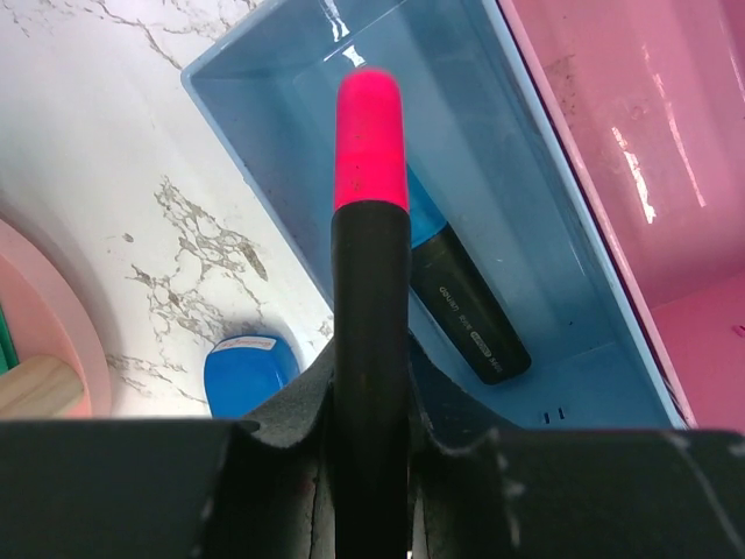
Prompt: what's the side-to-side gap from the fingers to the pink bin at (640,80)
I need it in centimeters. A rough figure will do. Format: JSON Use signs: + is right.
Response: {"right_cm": 10}

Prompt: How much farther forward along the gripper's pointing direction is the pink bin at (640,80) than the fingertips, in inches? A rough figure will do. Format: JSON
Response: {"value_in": 3}

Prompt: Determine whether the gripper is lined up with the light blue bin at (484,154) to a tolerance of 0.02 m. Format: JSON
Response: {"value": false}

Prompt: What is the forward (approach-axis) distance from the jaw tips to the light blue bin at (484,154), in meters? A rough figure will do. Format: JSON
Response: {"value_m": 0.07}

